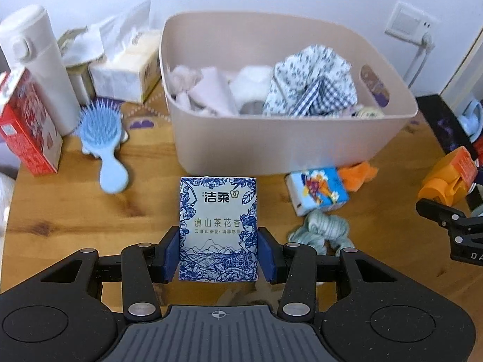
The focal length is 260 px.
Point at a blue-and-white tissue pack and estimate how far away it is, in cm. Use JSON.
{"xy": [218, 229], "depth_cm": 13.9}
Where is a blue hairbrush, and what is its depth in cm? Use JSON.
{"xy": [104, 137], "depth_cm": 29.7}
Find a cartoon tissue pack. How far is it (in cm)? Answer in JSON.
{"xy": [320, 188], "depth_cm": 28.6}
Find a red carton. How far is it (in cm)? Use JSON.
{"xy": [24, 123], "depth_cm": 21.2}
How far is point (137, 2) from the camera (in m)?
0.357
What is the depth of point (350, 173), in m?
0.302
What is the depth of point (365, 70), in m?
0.336
